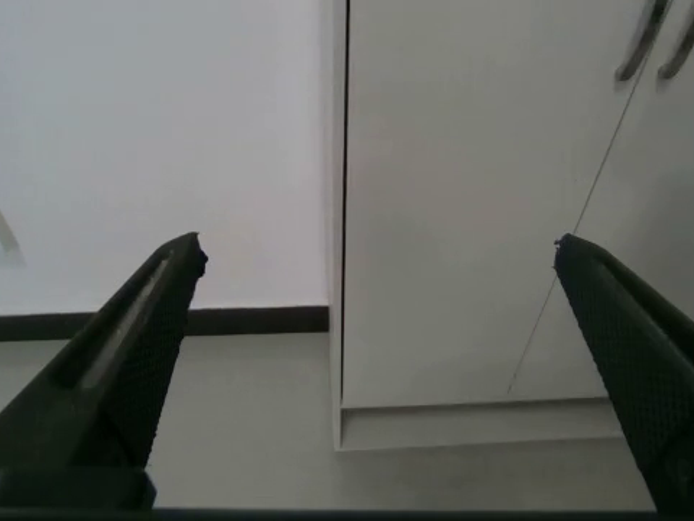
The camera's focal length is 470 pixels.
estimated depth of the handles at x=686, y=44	36.6 cm
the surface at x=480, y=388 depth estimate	64.7 cm
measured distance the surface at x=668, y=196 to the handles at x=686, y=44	15.1 cm
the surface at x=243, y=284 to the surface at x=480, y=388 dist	43.0 cm
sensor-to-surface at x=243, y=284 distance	82.5 cm
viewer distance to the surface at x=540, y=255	49.5 cm
